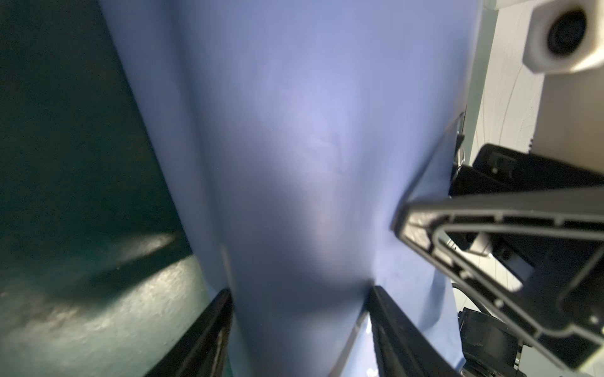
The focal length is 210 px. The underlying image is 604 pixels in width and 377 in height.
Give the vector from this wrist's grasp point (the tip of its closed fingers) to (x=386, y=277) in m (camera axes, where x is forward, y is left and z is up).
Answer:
(0.014, -0.045, 0.005)

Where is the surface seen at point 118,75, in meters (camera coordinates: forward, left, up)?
(0.080, 0.069, 0.038)

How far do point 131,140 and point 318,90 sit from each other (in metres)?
0.082

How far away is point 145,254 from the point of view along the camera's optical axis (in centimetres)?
9.8

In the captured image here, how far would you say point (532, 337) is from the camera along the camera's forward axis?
3.48 inches

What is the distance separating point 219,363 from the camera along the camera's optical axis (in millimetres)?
82

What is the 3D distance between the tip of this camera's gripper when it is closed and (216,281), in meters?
0.039

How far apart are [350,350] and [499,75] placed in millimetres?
606

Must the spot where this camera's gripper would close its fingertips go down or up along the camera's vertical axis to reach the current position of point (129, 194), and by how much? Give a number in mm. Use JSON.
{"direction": "up", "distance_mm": 46}

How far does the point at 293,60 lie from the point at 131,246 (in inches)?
3.97

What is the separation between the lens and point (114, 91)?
0.080 m

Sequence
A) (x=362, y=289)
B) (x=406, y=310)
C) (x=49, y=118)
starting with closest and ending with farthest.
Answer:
(x=49, y=118), (x=362, y=289), (x=406, y=310)

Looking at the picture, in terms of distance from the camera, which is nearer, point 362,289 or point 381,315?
point 381,315

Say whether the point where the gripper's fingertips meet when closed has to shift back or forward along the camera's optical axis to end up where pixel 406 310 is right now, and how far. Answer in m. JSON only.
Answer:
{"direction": "forward", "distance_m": 0.027}

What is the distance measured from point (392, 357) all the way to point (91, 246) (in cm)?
12.3

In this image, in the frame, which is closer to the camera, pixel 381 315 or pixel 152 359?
pixel 381 315

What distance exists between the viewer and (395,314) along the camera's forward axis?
7.4 cm

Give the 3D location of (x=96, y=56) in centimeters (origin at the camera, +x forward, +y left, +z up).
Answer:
(7.5, 7.3, 4.2)

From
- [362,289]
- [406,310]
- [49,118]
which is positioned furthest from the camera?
[406,310]

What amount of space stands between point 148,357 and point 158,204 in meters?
0.075

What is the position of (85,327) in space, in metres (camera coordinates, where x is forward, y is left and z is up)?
(0.088, 0.090, -0.057)

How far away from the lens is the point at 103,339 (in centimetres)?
9.3

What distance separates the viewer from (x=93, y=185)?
8.2cm

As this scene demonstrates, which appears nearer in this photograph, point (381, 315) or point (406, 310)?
point (381, 315)

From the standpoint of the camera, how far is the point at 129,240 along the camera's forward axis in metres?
0.093

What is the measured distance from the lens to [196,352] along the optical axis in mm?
64

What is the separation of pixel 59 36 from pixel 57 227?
2.44 inches
